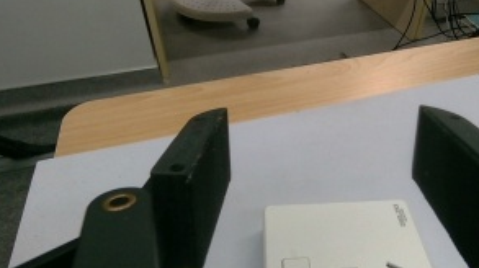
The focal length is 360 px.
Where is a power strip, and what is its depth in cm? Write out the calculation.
Position in the image: (345, 255)
Endpoints: (265, 254), (425, 254)
Size in the image = 425 - 265 = 160 px
True size ~ 8.5 cm
Depth = focal length * true size / size in the image = 360 * 8.5 / 160 = 19.1 cm
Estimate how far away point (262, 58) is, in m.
1.56
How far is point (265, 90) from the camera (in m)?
0.37
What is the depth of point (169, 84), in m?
1.39
